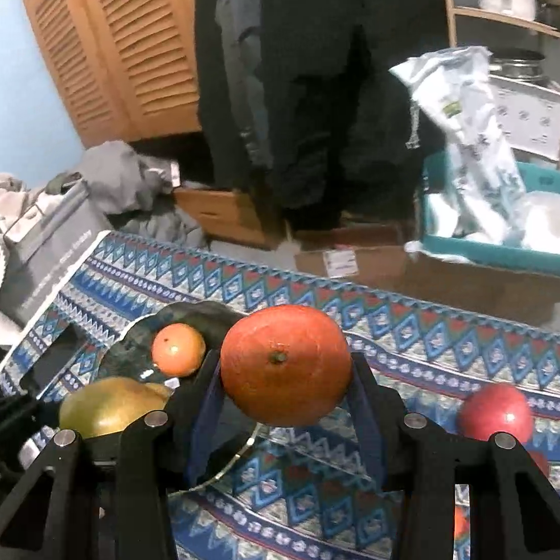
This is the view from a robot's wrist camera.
[request] Is the large orange at [285, 358] more than 9 cm in width?
[reply] Nope.
[request] The red apple at [497, 406] or the small orange at [179, 346], which one's closer? Reply in plain English.
[reply] The red apple is closer.
[request] What depth does the camera see the large orange at [285, 358] at (centimeters)? Reply in plain English.
[reply] Roughly 9.3 cm.
[request] How far from the small orange at [179, 346] is the red apple at [497, 406] (centimeters)? Reply in plain English.
[reply] Looks like 33.6 cm.
